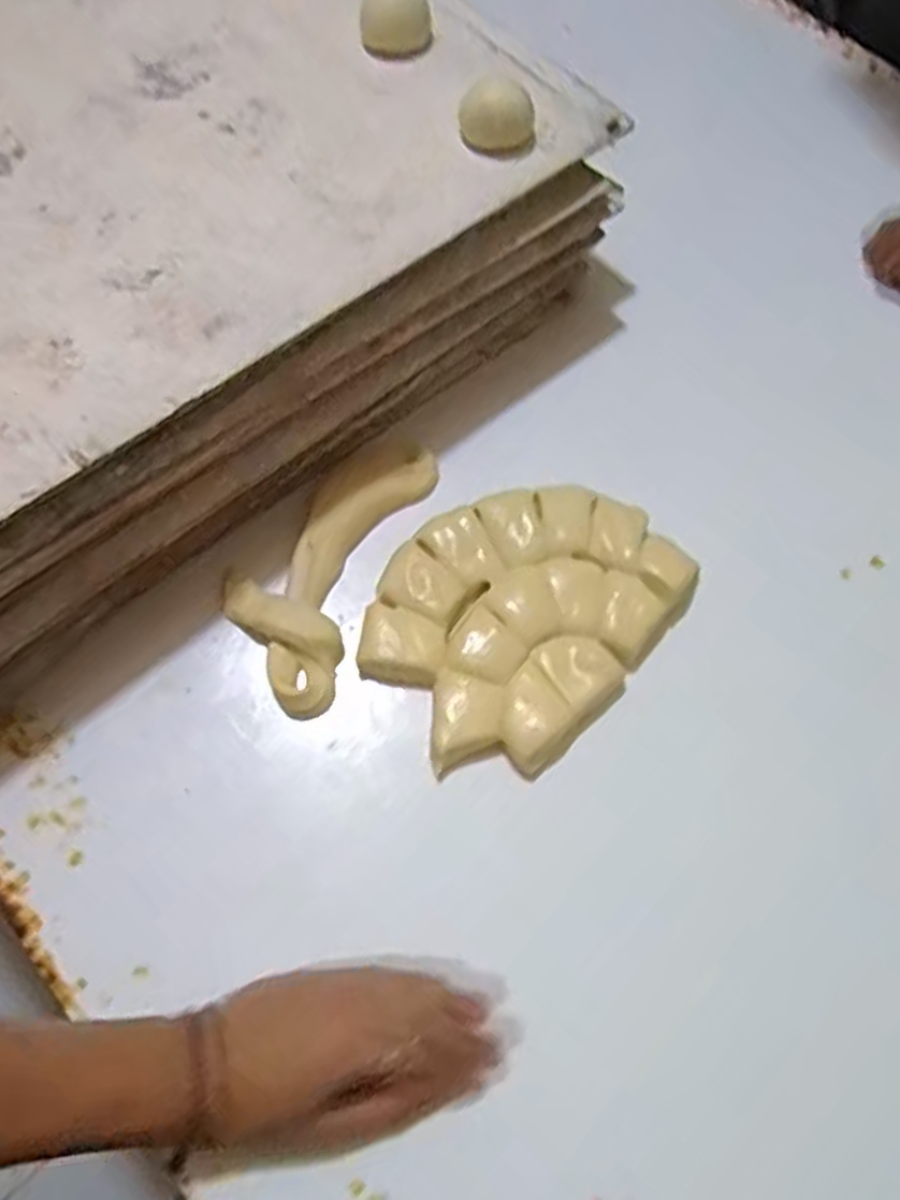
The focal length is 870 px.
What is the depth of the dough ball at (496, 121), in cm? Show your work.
Edges: (496, 74), (496, 157)
Actual size ~ 5.2 cm
Size in the image = 157 - 74 = 83 px
Distance from the camera = focal length * actual size / size in the image = 870 * 5.2 / 83 = 54.5 cm
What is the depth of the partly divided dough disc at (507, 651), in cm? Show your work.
Edges: (666, 538), (437, 775)
Actual size ~ 21.0 cm
Size in the image = sqrt((666 - 437)**2 + (775 - 538)**2) = 330 px
Distance from the camera = focal length * actual size / size in the image = 870 * 21.0 / 330 = 55.4 cm
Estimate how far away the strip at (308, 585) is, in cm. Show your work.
Edges: (408, 442), (281, 708)
Actual size ~ 19.5 cm
Size in the image = sqrt((408 - 281)**2 + (708 - 442)**2) = 295 px
Distance from the camera = focal length * actual size / size in the image = 870 * 19.5 / 295 = 57.5 cm
